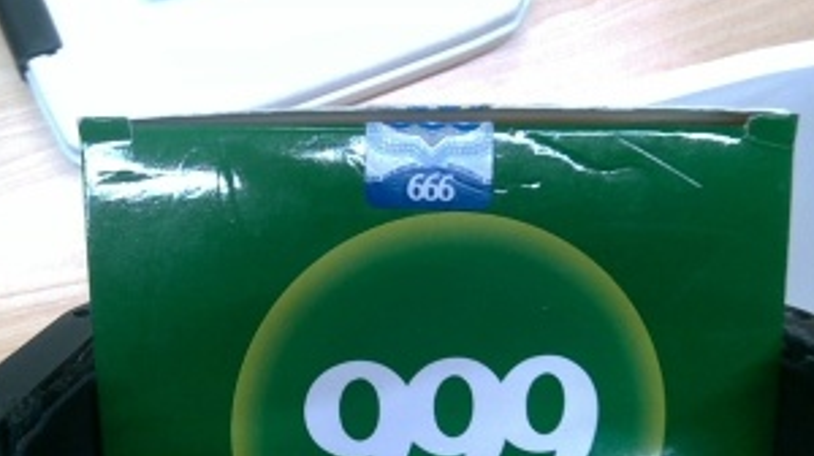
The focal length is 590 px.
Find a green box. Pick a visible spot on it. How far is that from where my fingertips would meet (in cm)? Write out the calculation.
Where the fingertips would meet: pixel (419, 340), depth ≈ 11.2 cm
Green box: pixel (435, 305), depth ≈ 7.0 cm
Forward = object depth - fingertip depth = 7.0 - 11.2 = -4.2 cm
Right of the fingertips ≈ -0.2 cm
Down from the fingertips ≈ -0.7 cm
Distance = √(forward² + right² + down²) = √((-4.2)² + (-0.2)² + (-0.7)²) = 4.3 cm
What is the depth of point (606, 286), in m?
0.07
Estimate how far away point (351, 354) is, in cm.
7.1
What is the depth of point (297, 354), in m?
0.07
